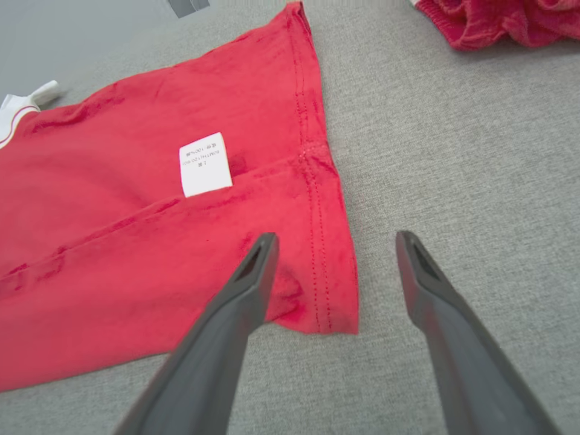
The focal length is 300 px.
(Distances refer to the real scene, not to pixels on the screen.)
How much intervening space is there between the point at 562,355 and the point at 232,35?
12.76 inches

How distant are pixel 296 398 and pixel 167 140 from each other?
0.187 metres

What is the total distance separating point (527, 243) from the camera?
0.120 metres

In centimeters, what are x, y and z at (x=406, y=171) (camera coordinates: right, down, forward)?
(6.3, -2.5, 15.4)

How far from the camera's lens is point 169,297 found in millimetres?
163

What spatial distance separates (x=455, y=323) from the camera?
66 millimetres

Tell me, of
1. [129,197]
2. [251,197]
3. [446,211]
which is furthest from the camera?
[129,197]

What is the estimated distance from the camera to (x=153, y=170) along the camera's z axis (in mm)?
212

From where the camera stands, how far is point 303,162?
6.56 inches

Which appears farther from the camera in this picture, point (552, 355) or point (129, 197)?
point (129, 197)

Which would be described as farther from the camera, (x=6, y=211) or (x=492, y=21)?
(x=6, y=211)

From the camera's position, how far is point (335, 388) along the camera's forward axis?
0.422ft

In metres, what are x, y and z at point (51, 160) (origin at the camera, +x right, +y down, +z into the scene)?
(-0.194, -0.047, 0.259)

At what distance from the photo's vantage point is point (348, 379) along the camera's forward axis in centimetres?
12.8

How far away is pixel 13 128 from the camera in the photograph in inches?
11.94

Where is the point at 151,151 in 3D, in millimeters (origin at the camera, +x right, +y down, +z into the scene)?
(-98, -48, 224)

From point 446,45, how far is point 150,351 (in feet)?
0.836

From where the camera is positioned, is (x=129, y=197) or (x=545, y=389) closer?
(x=545, y=389)

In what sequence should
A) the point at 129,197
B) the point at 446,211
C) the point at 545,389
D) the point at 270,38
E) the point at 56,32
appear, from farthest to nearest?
the point at 56,32 → the point at 270,38 → the point at 129,197 → the point at 446,211 → the point at 545,389

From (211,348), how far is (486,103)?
0.181m

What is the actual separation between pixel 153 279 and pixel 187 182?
0.056m

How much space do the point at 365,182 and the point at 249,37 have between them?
0.168 m

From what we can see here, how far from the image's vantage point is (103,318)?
17.4 centimetres
